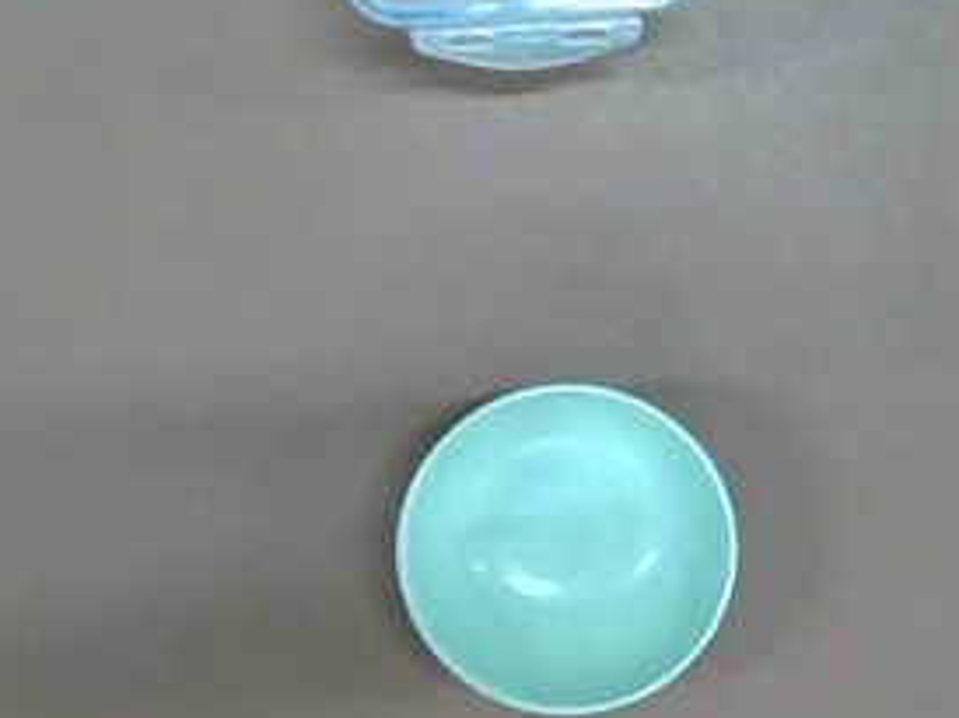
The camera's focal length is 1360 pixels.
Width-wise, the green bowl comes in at 139 mm.
